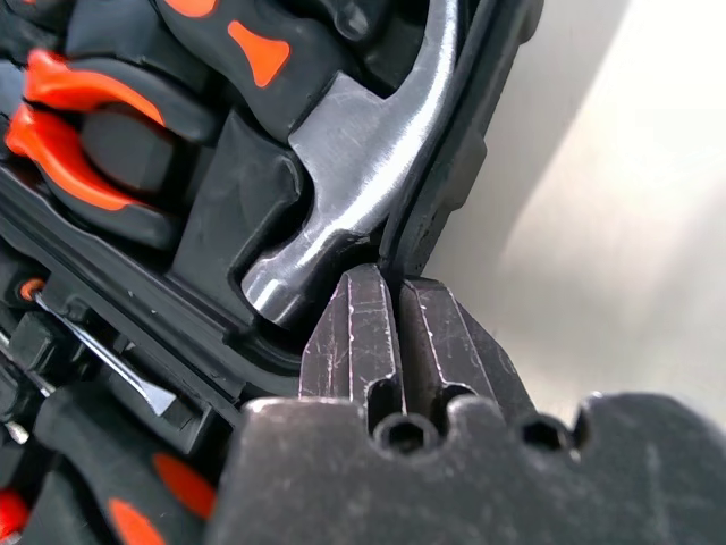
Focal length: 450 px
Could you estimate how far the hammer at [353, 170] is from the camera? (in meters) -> Its depth is about 0.105 m.
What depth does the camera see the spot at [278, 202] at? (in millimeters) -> Looks like 121 mm.
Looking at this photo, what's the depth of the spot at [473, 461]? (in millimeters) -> I'd estimate 49 mm.
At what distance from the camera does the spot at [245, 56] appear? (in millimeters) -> Close to 122 mm.
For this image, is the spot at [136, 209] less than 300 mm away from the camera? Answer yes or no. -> yes
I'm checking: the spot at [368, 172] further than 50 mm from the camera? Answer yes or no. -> yes
